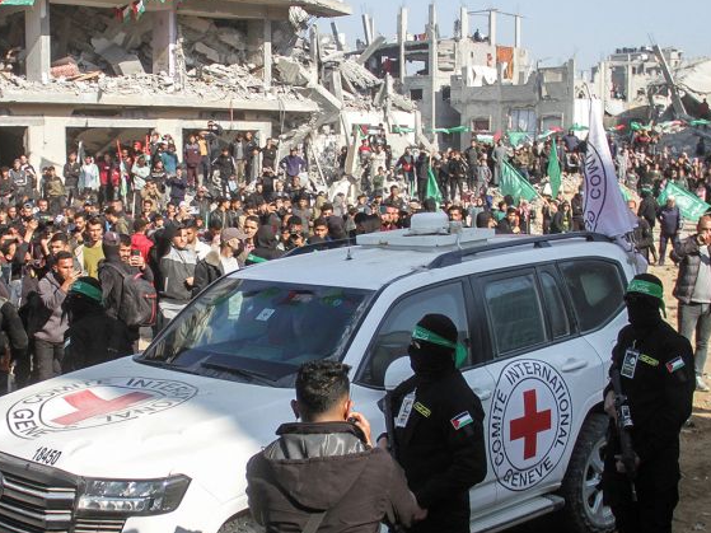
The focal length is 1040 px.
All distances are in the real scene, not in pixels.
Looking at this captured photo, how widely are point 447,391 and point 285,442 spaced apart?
1142mm

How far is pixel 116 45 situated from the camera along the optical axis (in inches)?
1243

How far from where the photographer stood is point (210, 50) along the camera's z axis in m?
33.6

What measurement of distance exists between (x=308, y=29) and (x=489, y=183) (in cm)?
1106

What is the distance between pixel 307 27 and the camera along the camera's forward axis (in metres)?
39.2

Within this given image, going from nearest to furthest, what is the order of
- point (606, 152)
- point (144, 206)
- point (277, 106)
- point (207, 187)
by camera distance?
point (606, 152)
point (144, 206)
point (207, 187)
point (277, 106)

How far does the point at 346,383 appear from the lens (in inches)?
139

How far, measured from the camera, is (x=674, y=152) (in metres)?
52.2

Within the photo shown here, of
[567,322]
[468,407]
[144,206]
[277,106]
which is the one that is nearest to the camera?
[468,407]

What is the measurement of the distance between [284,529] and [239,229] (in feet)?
30.4

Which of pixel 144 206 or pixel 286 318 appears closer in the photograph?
pixel 286 318

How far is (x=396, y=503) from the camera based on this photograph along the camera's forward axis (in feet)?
11.7

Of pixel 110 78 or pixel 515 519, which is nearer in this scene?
pixel 515 519

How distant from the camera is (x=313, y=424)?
3.48 meters

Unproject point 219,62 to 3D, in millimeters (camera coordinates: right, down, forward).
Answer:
(-4430, -6590, 33731)

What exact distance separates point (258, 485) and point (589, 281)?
4210mm

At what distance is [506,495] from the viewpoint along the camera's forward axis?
19.9 feet

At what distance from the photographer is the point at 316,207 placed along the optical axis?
23.4m

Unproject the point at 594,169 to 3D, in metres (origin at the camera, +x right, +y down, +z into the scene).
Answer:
(2.30, -0.93, 10.45)

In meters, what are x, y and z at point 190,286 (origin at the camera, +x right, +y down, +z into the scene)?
(-1.65, 0.20, 10.23)

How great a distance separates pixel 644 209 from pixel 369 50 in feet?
141

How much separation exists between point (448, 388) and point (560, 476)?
2.40 metres
